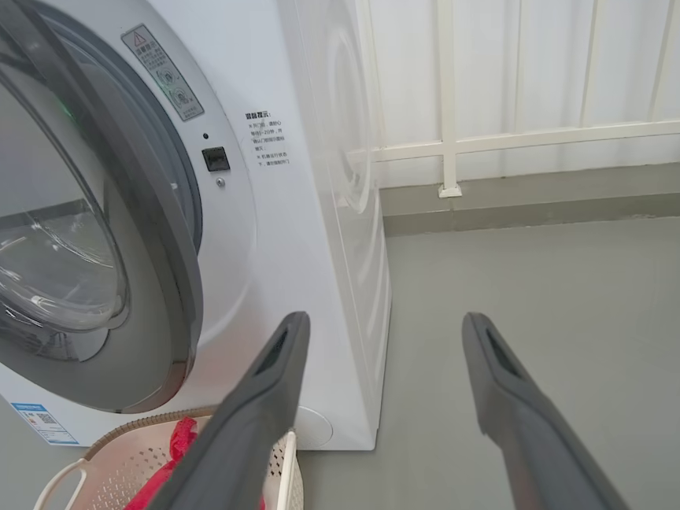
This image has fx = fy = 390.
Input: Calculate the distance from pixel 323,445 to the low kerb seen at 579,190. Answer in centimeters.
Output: Close to 112.2 cm.
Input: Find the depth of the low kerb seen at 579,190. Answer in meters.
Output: It's 1.191 m away.
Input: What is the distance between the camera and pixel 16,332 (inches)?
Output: 19.6 in from the camera.
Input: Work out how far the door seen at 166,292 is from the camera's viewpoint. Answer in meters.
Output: About 0.311 m from the camera.
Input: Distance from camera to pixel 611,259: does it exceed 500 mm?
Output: yes
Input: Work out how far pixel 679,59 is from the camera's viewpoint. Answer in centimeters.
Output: Around 109.3 cm.
